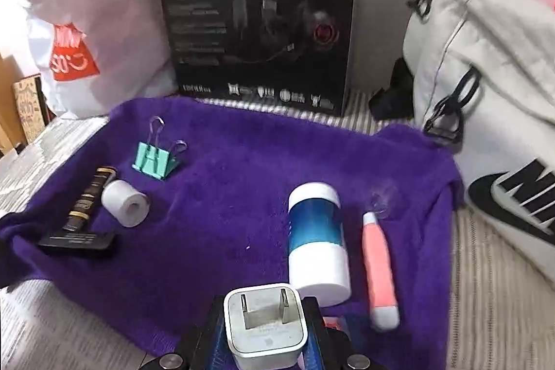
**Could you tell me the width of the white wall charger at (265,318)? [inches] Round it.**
1

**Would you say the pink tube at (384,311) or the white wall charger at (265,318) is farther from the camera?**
pink tube

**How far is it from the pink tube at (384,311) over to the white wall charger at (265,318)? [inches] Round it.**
4

